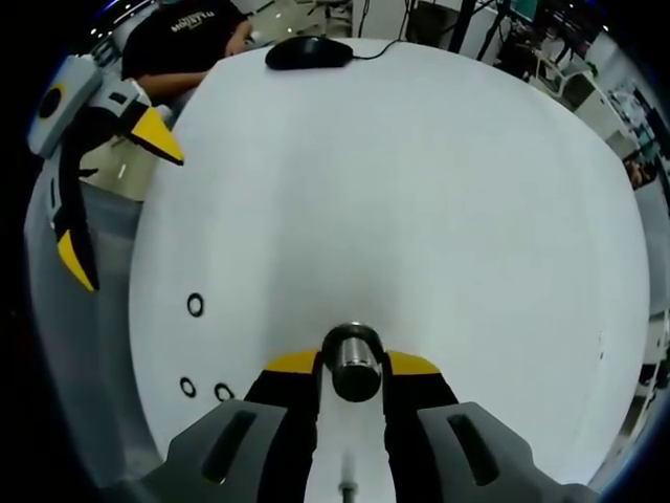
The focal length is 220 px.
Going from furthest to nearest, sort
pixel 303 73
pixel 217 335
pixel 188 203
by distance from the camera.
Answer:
pixel 303 73
pixel 188 203
pixel 217 335

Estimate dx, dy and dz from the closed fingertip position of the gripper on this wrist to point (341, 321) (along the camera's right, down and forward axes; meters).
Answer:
(-0.005, -0.019, 0.017)

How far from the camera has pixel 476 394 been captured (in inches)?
5.01

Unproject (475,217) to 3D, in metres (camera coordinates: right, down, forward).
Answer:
(0.107, -0.031, 0.155)

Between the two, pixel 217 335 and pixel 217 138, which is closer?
pixel 217 335

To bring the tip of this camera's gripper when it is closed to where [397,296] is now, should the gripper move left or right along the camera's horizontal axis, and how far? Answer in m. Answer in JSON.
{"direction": "right", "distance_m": 0.032}

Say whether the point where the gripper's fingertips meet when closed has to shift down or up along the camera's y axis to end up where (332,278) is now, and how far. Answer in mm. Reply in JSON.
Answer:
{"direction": "up", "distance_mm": 47}

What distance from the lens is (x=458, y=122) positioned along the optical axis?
176mm

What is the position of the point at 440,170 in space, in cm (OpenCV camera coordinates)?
(8.1, -7.2, 16.4)

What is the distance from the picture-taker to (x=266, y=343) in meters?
0.140

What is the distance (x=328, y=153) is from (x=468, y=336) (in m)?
0.180

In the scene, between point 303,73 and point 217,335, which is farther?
point 303,73

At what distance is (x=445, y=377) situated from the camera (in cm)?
13.2

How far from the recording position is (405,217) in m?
0.156

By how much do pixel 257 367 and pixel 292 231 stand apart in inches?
4.02

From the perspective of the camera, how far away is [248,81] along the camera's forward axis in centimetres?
19.8

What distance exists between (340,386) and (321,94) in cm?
24.3

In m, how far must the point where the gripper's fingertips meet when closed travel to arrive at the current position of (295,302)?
0.051

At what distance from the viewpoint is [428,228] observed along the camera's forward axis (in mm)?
154

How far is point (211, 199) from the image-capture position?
0.534ft

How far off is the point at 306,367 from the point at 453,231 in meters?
0.138

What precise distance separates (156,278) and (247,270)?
10.3 centimetres

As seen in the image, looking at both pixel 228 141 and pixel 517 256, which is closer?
pixel 517 256

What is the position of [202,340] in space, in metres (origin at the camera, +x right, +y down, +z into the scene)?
(-0.110, 0.066, 0.140)

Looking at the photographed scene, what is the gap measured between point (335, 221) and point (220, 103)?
8.58 inches

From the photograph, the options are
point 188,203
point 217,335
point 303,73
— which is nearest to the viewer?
point 217,335

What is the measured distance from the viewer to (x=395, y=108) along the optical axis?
0.179 meters
